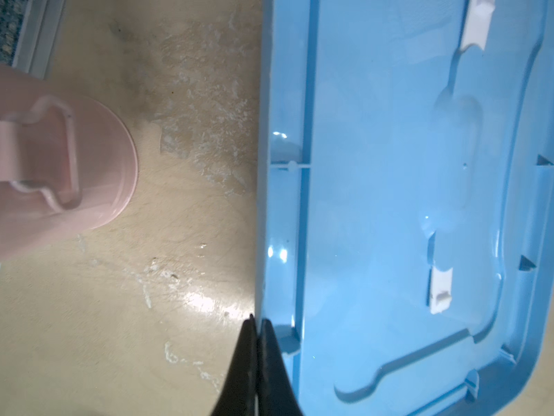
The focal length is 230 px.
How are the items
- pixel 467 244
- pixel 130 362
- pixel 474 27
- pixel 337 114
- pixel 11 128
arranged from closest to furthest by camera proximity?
1. pixel 11 128
2. pixel 337 114
3. pixel 474 27
4. pixel 467 244
5. pixel 130 362

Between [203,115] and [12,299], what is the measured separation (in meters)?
0.21

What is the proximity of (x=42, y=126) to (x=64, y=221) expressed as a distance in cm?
4.5

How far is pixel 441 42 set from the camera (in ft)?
0.42

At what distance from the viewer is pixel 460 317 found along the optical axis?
17.4cm

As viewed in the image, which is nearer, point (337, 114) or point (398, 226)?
point (337, 114)

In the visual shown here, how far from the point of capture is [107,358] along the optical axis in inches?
7.30

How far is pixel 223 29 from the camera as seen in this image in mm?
159

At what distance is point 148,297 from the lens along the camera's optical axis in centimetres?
18.1

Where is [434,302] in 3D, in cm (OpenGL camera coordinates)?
(10.0, -5.6, -16.1)

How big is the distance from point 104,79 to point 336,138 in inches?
6.59

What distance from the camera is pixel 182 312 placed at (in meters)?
0.19

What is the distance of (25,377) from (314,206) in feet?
0.89

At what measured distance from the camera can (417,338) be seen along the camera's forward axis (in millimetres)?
157

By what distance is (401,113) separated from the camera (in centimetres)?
12.6

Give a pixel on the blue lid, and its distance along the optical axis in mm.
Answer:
[389, 187], 131 mm

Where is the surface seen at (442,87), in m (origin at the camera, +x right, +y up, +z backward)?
(0.091, 0.063, -0.135)

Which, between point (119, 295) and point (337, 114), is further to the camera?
point (119, 295)
